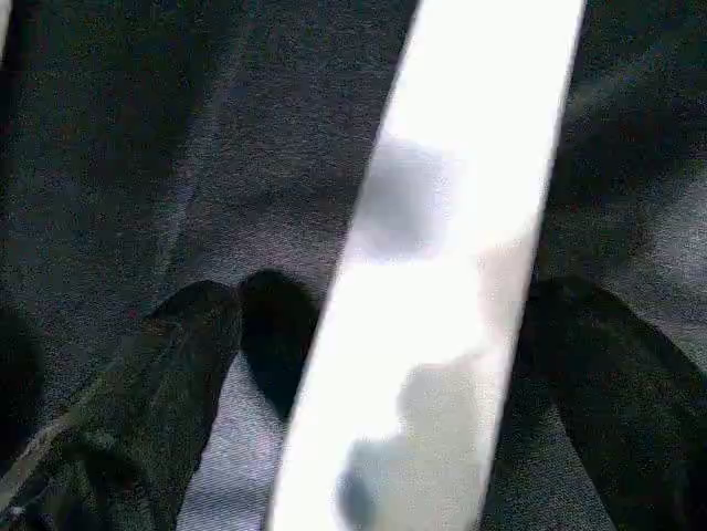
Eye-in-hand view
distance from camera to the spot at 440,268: 7.6 centimeters
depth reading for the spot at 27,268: 12.1 centimeters
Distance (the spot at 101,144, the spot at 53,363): 6.2 centimeters
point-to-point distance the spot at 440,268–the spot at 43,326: 11.0 centimeters
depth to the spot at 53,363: 11.8 centimeters
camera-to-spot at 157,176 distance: 12.1 centimeters
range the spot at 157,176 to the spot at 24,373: 6.5 centimeters
